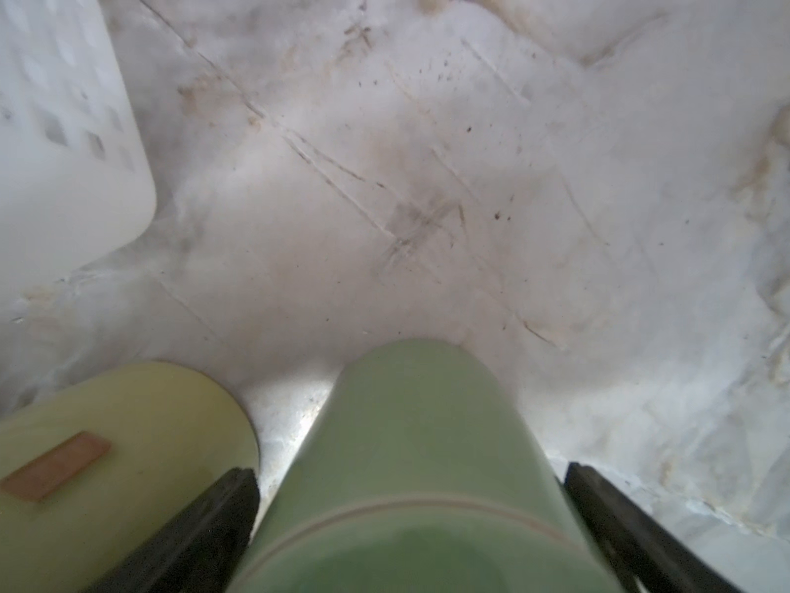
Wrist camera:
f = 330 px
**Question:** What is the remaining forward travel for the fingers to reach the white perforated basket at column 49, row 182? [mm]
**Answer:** Looks like 9 millimetres.

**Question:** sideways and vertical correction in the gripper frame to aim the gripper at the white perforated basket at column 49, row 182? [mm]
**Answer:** You'd move 77 millimetres to the left and 76 millimetres up.

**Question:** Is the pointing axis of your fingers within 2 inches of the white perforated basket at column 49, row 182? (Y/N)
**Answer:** N.

